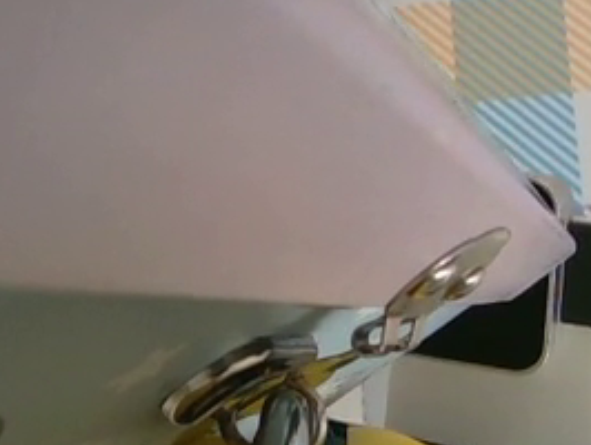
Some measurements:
Of pixel (458, 341) and pixel (205, 323), the lower depth value goes to pixel (205, 323).
Looking through the camera, pixel (449, 401) is about 8.0 inches away.
Between pixel (458, 341) and pixel (205, 323), the distance is 5.0 inches.
From the lens, pixel (372, 190) is about 3.0 inches away.
In this image, the depth of pixel (74, 352) is roughly 2.6 inches.
The estimated depth of pixel (281, 239) from the camera is 2.9 inches.
Straight-line distance, pixel (81, 366) to pixel (281, 239): 0.7 inches.
From the lens, pixel (81, 366) is about 2.7 inches away.
